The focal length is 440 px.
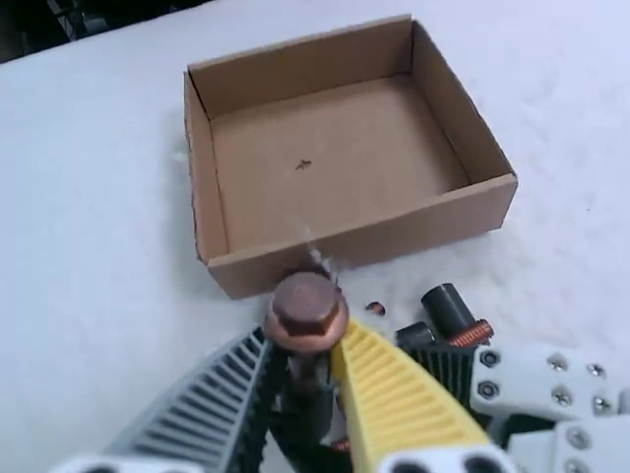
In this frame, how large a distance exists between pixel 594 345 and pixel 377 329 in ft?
0.345

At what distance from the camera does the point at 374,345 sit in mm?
110

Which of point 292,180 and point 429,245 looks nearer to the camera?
point 429,245

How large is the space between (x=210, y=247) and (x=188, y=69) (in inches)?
5.45

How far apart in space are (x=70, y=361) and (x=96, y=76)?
0.237 m

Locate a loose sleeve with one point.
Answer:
(448, 301)

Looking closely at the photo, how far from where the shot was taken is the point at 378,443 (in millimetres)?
81

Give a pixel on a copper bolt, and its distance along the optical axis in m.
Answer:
(306, 311), 0.107 m

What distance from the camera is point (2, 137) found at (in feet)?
1.083

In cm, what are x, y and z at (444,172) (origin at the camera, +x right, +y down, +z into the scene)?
(7.9, -4.0, 27.4)

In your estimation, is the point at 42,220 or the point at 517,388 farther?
the point at 42,220

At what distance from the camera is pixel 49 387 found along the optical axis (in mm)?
227

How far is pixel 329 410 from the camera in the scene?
136mm

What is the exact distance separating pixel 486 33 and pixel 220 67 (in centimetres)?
21.1

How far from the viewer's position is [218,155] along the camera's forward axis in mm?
302

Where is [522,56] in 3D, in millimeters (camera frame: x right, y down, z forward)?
(154, -135, 334)

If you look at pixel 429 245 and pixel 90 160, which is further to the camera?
pixel 90 160

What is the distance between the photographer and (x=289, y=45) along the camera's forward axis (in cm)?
29.5

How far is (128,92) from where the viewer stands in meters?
0.347
